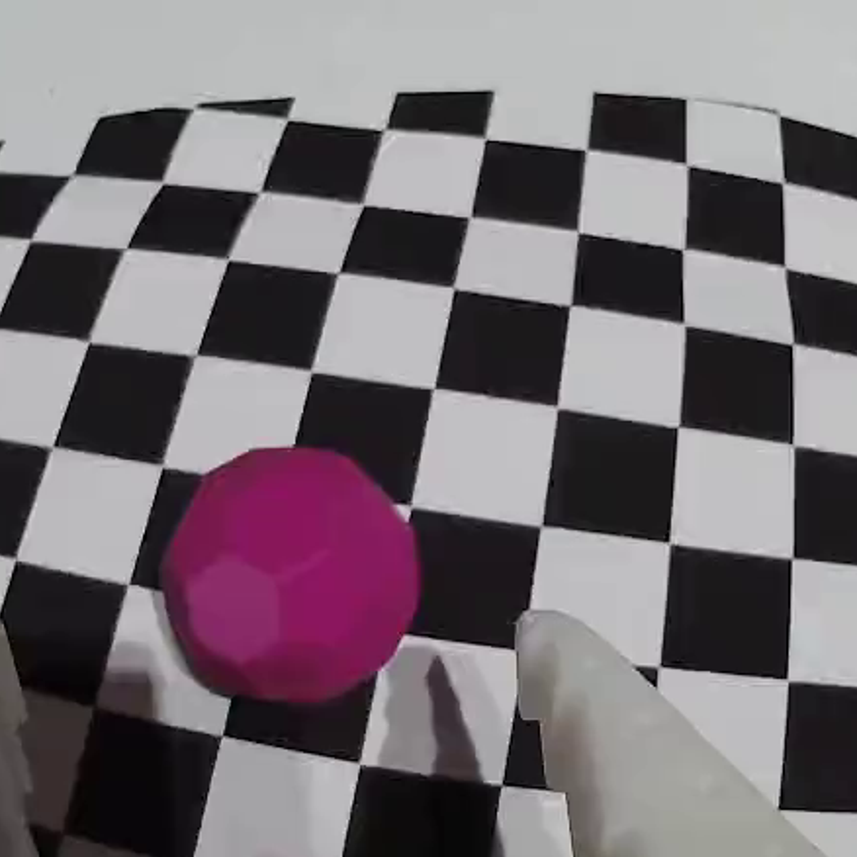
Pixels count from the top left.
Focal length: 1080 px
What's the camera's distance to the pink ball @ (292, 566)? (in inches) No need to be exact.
approx. 5 in
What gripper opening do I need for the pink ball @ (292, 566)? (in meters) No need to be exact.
approx. 0.03 m
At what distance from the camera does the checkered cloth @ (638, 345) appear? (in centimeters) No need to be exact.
approx. 18 cm
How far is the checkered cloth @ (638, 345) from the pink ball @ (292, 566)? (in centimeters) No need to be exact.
approx. 8 cm
